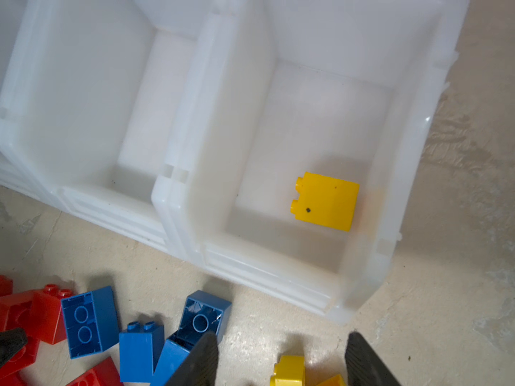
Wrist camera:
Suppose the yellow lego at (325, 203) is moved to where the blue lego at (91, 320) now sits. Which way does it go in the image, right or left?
left

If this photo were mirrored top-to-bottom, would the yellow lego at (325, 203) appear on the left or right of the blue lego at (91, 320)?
right

